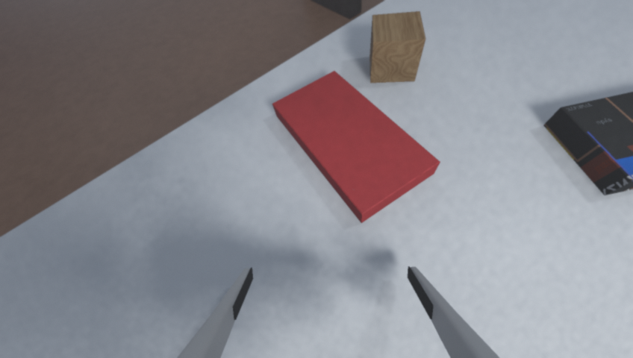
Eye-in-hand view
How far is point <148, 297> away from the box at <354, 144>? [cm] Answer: 20.6 centimetres
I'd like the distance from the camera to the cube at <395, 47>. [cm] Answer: 24.7 centimetres
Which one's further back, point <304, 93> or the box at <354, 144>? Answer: point <304, 93>
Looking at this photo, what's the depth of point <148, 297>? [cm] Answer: 19.6 centimetres
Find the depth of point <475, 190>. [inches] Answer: 8.2 inches
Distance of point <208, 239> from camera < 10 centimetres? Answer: no
